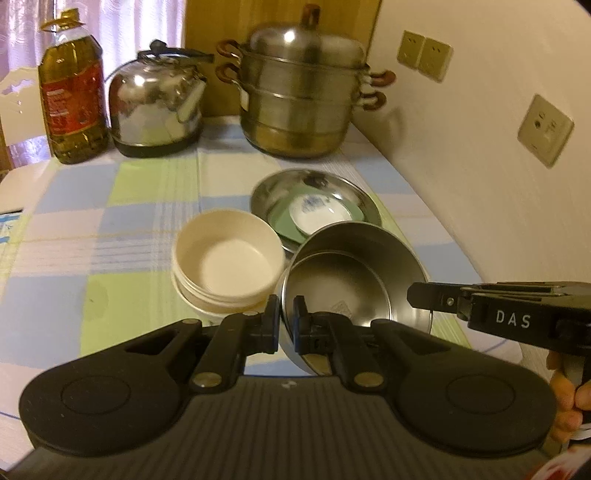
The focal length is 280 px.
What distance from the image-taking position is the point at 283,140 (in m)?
0.555

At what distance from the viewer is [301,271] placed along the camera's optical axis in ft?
0.661

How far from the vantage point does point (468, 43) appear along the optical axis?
1.164 feet

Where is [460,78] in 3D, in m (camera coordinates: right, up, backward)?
(0.345, 0.315, -0.409)

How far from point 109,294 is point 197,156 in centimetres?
35.7

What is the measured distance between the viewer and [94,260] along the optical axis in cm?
34.2

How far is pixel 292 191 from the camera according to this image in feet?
1.603

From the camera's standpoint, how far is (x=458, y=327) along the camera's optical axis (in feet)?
1.162

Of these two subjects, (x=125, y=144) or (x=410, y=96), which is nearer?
(x=125, y=144)

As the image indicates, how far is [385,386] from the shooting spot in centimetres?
5.7

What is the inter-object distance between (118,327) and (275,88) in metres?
0.483

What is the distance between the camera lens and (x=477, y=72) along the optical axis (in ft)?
1.197

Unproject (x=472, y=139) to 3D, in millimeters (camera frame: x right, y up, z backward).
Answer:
(353, 182, -424)

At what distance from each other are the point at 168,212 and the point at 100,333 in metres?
0.235

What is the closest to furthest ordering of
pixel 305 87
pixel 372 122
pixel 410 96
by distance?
1. pixel 305 87
2. pixel 410 96
3. pixel 372 122

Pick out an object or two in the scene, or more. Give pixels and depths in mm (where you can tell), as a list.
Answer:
- oil bottle [72,89]
- steel bowl [344,281]: 210 mm
- steel kettle [155,103]: 469 mm
- checked tablecloth [111,259]: 352 mm
- plate [366,196]: 484 mm
- tall steamer pot [303,96]: 484 mm

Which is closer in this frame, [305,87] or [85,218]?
[85,218]

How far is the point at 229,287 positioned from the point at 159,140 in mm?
391
